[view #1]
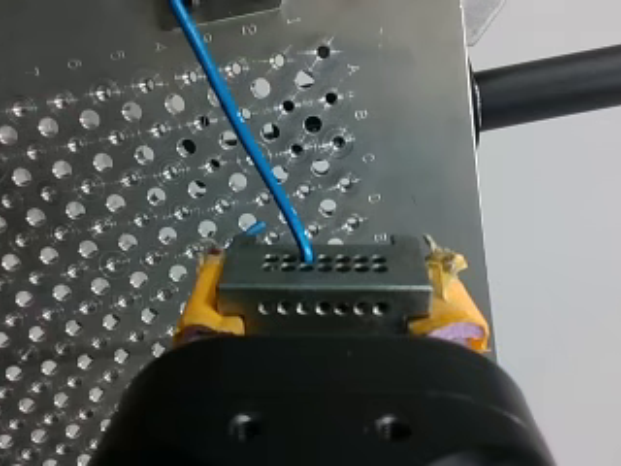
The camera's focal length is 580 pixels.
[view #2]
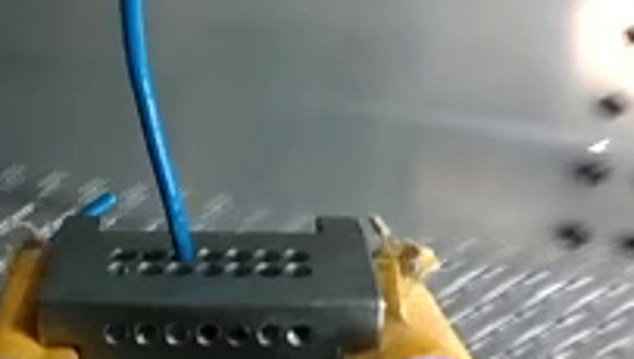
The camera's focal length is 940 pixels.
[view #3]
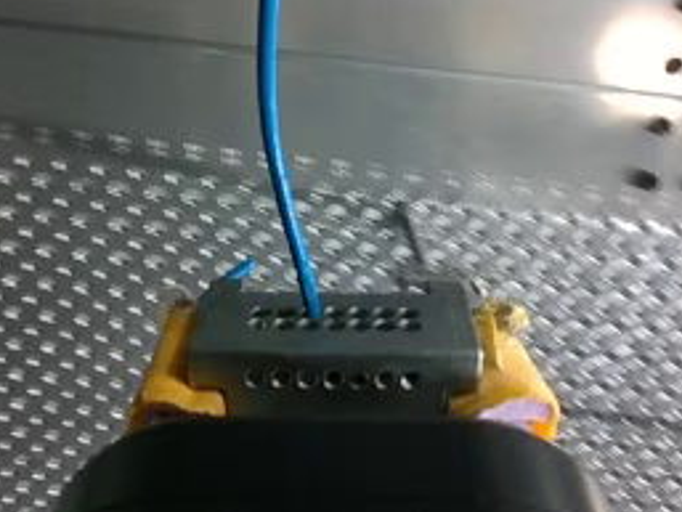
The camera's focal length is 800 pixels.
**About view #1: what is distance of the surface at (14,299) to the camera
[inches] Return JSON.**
{"answer_in": 11.8}

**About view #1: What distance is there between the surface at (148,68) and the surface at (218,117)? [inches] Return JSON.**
{"answer_in": 1.5}

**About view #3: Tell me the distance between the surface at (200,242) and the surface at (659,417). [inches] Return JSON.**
{"answer_in": 11.9}

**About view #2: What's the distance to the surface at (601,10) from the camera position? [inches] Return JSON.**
{"answer_in": 17.2}

